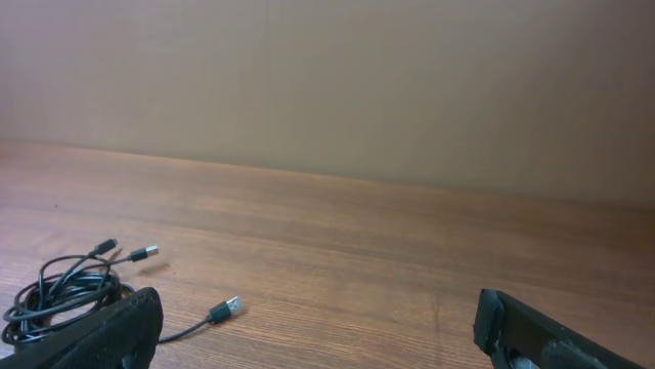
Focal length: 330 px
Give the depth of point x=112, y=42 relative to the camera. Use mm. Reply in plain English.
Point x=112, y=42 appears at a camera distance of 606 millimetres.
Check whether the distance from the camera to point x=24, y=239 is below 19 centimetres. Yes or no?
no
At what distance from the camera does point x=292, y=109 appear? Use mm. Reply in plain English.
The camera is separated from point x=292, y=109 by 606 millimetres.
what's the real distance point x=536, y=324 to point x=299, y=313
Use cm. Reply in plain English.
The 3D distance between point x=536, y=324 and point x=299, y=313 comes to 28.7 centimetres.
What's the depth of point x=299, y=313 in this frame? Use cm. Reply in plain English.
The depth of point x=299, y=313 is 33.3 centimetres.
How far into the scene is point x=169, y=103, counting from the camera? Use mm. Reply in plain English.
Point x=169, y=103 lies at roughly 641 millimetres from the camera.
